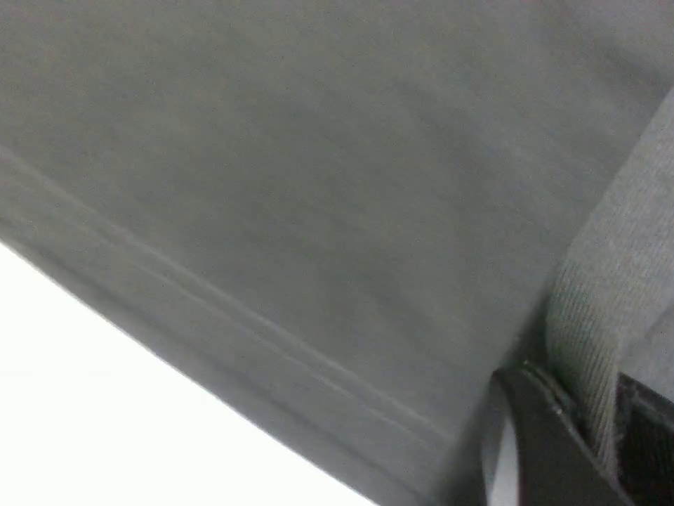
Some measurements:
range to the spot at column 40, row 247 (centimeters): 22
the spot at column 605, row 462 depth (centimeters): 10
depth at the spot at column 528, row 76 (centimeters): 20
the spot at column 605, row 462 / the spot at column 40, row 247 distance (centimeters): 20
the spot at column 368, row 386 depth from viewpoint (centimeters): 21
